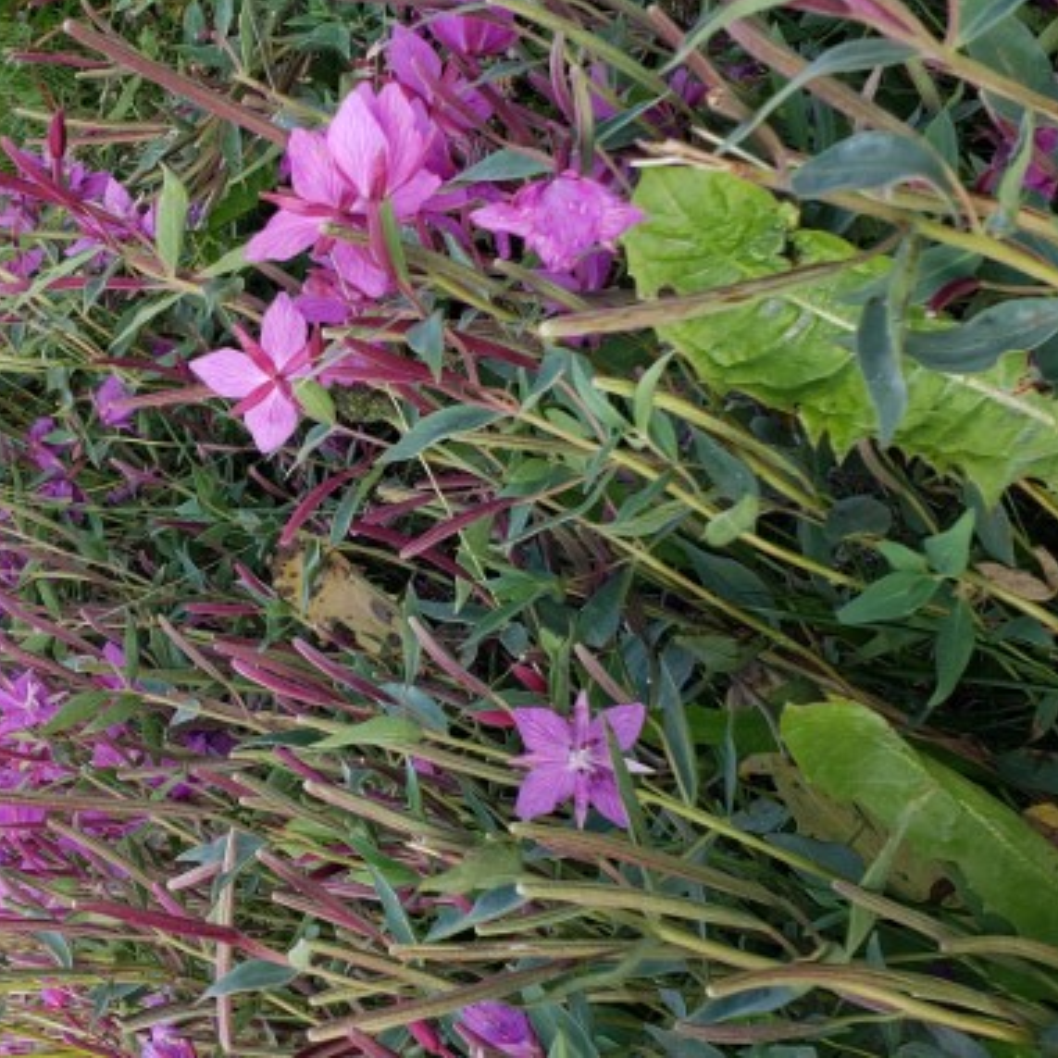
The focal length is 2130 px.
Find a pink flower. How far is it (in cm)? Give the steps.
Position in the image: (356, 184)
Endpoints: (281, 259), (420, 104)
Apparent span = √((420 - 281)² + (259 - 104)²) = 208 px
Physical span ≈ 5.0 cm
Depth = focal length · physical span / apparent span = 2130 · 5.0 / 208 = 51.2 cm
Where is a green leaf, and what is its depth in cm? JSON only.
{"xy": [987, 853], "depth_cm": 52.0}
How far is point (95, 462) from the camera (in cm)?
68.7
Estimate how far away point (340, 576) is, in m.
0.610
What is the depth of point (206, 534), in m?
0.668
